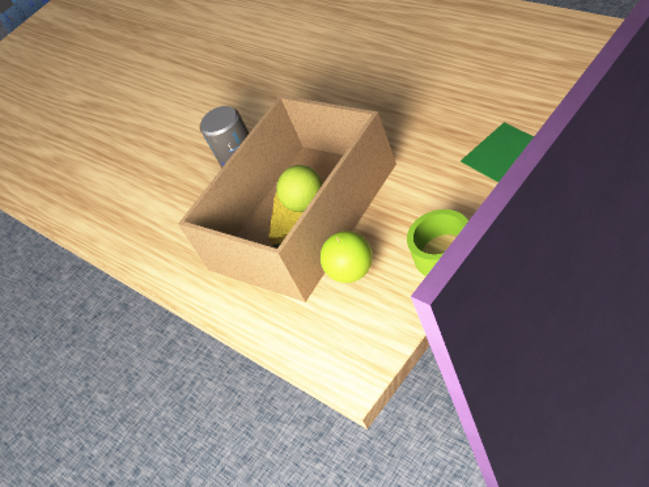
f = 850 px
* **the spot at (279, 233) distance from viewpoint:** 1.4 m.
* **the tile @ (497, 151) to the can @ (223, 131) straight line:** 0.5 m.
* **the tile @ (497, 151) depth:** 1.4 m.
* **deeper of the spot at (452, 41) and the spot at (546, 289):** The spot at (452, 41).
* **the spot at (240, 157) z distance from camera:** 1.4 m.
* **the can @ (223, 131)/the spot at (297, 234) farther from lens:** The can @ (223, 131).
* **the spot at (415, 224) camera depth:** 1.3 m.
